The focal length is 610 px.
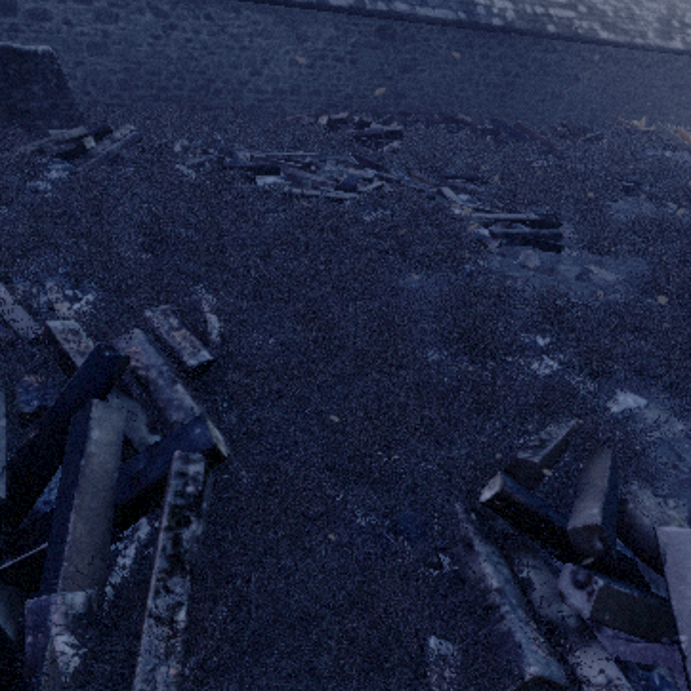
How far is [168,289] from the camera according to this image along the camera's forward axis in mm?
5560

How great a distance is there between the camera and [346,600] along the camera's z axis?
273 cm

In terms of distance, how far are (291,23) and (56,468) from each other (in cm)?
1319

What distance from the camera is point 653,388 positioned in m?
5.52

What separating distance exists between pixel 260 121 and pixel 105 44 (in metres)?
3.52

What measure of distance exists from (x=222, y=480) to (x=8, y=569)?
1.07 m

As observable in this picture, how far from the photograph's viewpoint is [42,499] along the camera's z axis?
3.60 metres

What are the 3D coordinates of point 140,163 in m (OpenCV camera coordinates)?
(-3.44, -3.07, 10.18)

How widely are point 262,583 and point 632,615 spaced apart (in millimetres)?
1779

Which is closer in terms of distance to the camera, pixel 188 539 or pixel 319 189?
pixel 188 539

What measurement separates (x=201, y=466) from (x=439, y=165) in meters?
10.1

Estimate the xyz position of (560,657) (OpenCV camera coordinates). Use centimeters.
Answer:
(95, 137, 273)

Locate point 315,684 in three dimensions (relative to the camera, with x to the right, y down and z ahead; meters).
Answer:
(-0.12, 1.35, 2.49)

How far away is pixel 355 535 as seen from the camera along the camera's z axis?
324 centimetres

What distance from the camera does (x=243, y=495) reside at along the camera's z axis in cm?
329

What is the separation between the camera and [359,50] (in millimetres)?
14953

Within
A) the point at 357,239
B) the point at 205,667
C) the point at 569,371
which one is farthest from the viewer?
the point at 357,239

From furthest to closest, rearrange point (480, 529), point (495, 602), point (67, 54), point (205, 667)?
1. point (67, 54)
2. point (480, 529)
3. point (495, 602)
4. point (205, 667)

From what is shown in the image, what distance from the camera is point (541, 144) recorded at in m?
15.4

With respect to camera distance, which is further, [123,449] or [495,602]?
[123,449]

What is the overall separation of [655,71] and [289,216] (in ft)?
58.3

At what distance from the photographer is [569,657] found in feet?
8.81

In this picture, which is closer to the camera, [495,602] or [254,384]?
[495,602]
